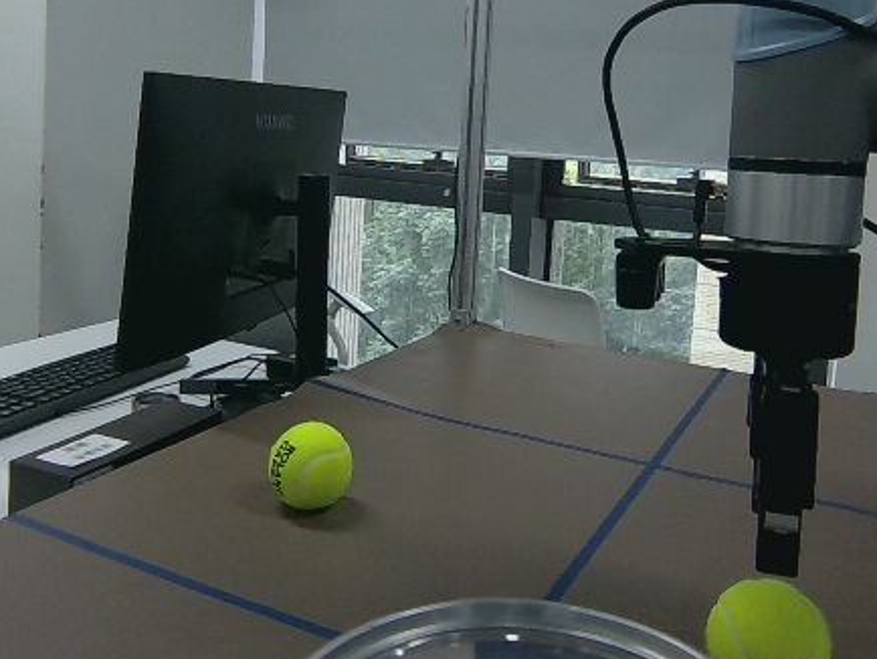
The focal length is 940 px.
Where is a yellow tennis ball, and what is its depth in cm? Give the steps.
Position in the image: (762, 623)
Endpoints: (706, 625), (827, 625)
Size in pixels = 827 − 706 = 121 px
Physical size ≈ 6.6 cm
Distance from the camera = focal length × physical size ÷ size in pixels = 940 × 6.6 ÷ 121 = 51.3 cm
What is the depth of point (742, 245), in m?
0.521
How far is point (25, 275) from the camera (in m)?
2.307
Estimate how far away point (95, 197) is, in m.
2.418
